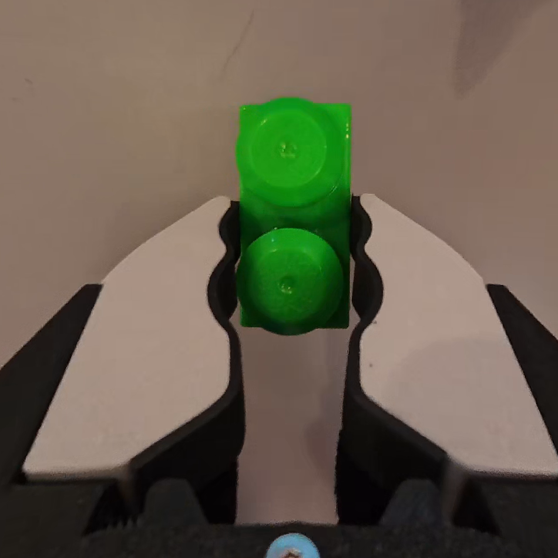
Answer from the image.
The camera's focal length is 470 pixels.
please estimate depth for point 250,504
0.262 m
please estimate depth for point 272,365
0.256 m
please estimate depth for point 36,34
0.254 m
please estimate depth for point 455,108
0.236 m
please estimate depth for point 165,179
0.254 m
